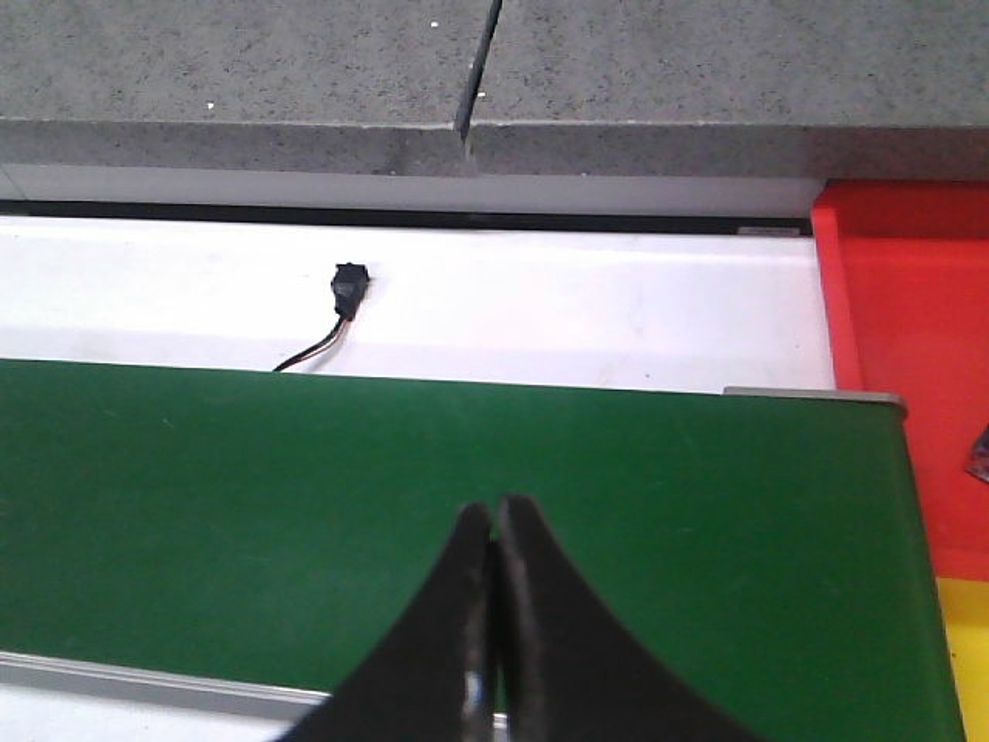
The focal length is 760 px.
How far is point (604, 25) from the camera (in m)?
0.508
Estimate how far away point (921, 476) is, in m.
0.393
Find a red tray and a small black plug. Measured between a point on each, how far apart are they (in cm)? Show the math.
Red tray: at (901, 246), depth ≈ 48.5 cm
Small black plug: at (351, 279), depth ≈ 50.8 cm
Difference in the image plane ≈ 35.3 cm
Depth difference = 50.8 − 48.5 = 2.3 cm
Straight-line distance = √(difference in the image plane² + depth difference²) = √(35.3² + 2.3²) = 35.4 cm
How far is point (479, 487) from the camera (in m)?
0.342
